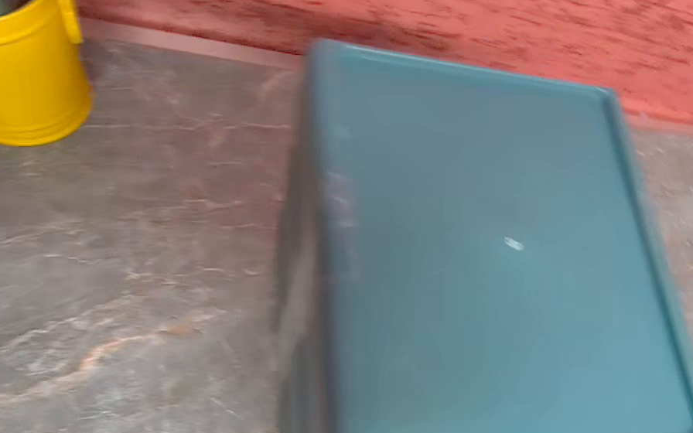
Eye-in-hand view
Query: Along the viewing direction, how far away is point (623, 159) (centimeters)? Just the number.
Result: 28.1
Query: What's the depth of point (325, 267) in this frame (centimeters)? Just the number.
Result: 21.7
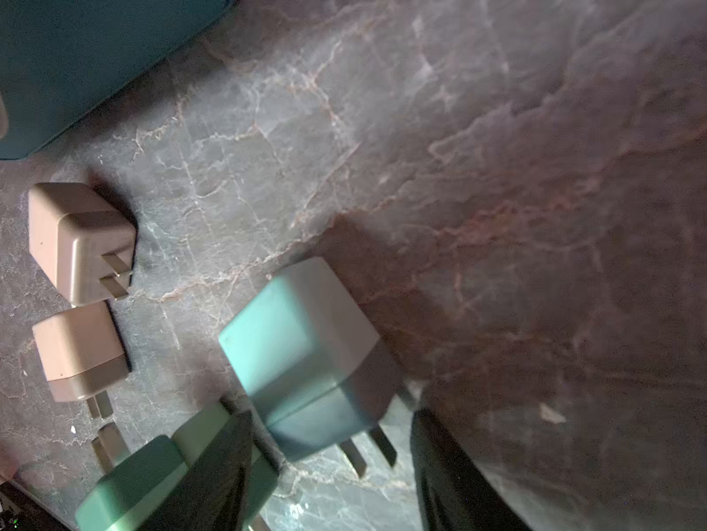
Query: Along the viewing direction, how far away is point (51, 78) (centimeters)? Just the number.
Result: 10.1
Query: What's the depth of point (313, 243) in this frame (centimeters)? Just the number.
Result: 10.2
